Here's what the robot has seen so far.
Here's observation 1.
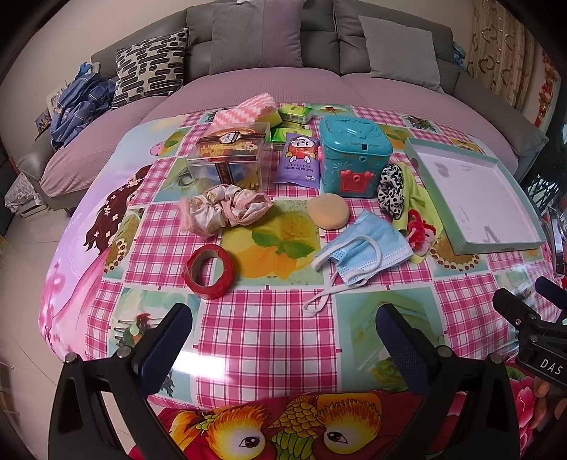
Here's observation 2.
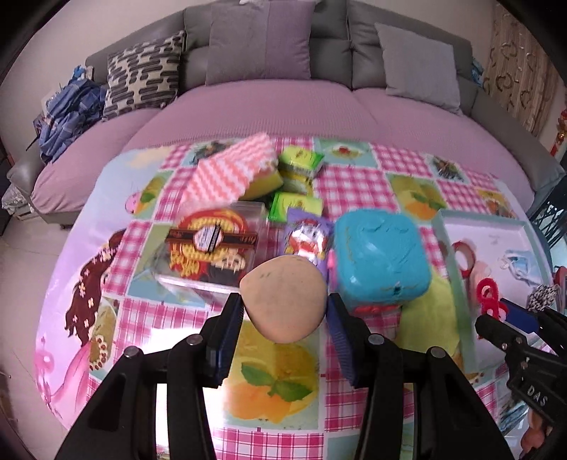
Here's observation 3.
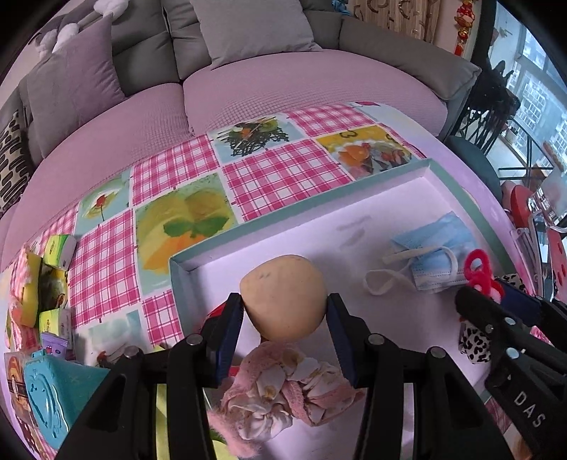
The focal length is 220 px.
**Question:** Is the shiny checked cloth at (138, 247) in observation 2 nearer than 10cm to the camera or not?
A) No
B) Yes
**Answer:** A

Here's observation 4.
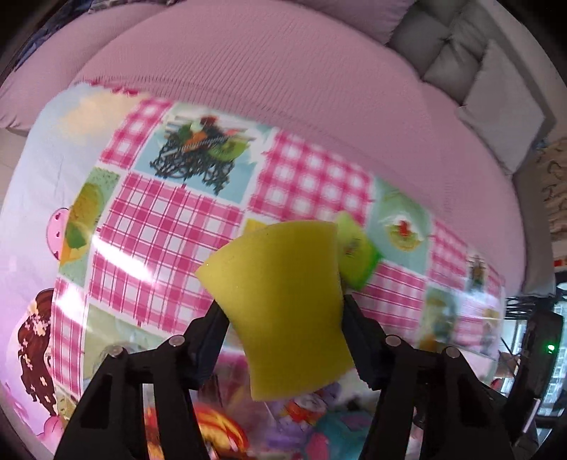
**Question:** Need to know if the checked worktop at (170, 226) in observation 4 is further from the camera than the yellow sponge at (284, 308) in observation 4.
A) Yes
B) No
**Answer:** A

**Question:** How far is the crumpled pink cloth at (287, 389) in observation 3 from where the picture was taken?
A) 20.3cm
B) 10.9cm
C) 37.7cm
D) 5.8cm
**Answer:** B

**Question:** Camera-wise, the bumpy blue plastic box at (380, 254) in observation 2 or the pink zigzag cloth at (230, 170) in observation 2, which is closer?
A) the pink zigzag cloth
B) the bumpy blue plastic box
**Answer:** B

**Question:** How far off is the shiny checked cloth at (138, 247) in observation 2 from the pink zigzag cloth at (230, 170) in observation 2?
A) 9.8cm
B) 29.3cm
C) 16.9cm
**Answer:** C

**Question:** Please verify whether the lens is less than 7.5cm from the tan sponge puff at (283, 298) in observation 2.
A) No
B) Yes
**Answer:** A

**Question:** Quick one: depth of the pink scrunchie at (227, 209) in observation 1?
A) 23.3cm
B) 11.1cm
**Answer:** A

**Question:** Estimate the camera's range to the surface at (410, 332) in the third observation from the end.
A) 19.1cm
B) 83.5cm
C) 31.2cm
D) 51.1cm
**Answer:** A

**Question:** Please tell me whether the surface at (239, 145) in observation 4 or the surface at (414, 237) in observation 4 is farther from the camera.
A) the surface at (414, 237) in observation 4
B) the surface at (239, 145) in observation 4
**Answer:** A

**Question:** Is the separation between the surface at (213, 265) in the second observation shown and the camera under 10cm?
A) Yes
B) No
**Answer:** B

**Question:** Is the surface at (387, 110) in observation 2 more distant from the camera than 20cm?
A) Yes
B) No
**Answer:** A

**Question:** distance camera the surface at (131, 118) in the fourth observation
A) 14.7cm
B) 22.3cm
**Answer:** A

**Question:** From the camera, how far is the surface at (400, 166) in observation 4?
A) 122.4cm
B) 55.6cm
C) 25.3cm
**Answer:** C

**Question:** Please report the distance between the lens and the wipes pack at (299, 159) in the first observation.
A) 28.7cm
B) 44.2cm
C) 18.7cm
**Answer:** A

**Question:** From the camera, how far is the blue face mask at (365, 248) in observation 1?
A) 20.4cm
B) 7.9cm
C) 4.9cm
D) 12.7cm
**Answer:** A

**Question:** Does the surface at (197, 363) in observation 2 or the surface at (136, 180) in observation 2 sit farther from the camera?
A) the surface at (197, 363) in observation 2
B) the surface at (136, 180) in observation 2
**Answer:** B

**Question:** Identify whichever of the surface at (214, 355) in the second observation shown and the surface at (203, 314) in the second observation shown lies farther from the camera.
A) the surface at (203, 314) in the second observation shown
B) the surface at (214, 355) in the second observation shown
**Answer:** A

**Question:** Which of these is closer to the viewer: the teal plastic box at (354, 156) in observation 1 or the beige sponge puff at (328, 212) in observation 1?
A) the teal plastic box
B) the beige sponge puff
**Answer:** A

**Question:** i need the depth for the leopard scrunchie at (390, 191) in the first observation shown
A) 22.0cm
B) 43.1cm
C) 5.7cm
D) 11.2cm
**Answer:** A

